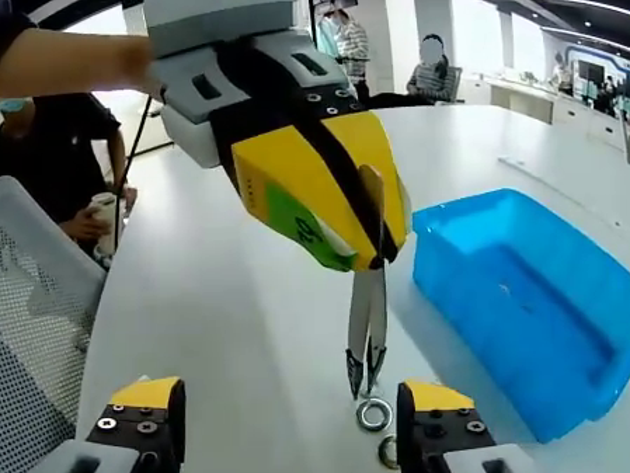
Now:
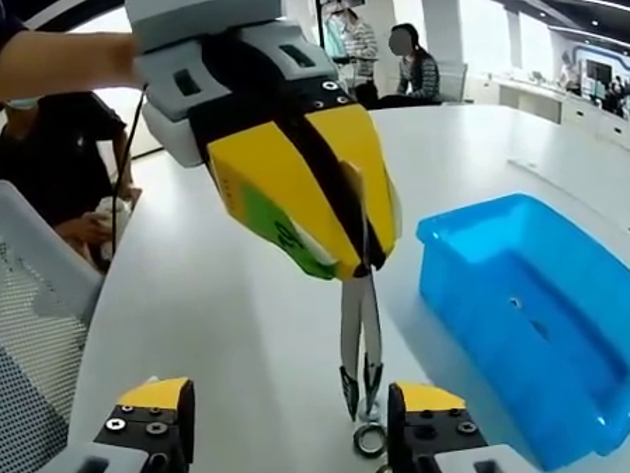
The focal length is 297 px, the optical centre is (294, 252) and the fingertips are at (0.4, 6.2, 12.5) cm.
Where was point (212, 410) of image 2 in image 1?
[216, 395]
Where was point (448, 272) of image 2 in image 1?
[441, 262]
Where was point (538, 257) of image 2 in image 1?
[526, 248]
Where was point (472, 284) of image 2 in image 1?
[464, 272]
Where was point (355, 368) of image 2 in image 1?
[361, 352]
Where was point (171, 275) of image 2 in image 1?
[173, 270]
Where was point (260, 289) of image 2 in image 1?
[263, 281]
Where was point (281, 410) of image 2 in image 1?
[285, 390]
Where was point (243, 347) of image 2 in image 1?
[247, 334]
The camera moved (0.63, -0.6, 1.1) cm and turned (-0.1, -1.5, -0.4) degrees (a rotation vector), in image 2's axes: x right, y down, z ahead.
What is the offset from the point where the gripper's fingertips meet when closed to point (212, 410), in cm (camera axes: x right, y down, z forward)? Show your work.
In image 1: (216, 395)
Lens distortion: too large to triangulate
Depth by eye: about 14.3 cm
Right of the camera: about -4.5 cm
Down from the camera: about 8.7 cm
Offset = (right, down, depth) - fingertips = (-4.5, 8.7, 14.3) - (0.4, 6.2, 12.5) = (-4.9, 2.5, 1.8) cm
Between the fingers? no
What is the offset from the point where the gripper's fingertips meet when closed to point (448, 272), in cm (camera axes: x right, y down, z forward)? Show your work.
In image 1: (441, 262)
Lens distortion: too large to triangulate
Depth by eye: about 15.0 cm
Right of the camera: about 8.6 cm
Down from the camera: about 1.2 cm
Offset = (right, down, depth) - fingertips = (8.6, 1.2, 15.0) - (0.4, 6.2, 12.5) = (8.2, -5.0, 2.5) cm
Between the fingers? no
